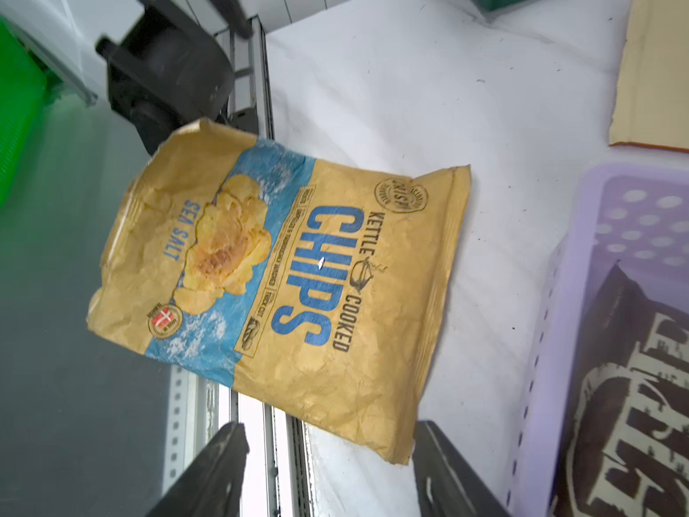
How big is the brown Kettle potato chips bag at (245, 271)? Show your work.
True size ≈ 28.6 cm
Edge pixels: (109, 240), (441, 317)
Size in the image = √((441 − 109)² + (317 − 240)²) = 341 px
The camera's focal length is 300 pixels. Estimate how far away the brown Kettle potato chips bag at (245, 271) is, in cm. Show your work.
Depth = focal length × true size / size in the image = 300 × 28.6 / 341 = 25.2 cm
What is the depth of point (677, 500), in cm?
13.8
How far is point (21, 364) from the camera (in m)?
0.319
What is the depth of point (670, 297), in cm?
19.7
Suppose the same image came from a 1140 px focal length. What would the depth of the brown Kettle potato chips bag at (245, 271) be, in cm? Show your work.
Depth = focal length × true size / size in the image = 1140 × 28.6 / 341 = 95.6 cm
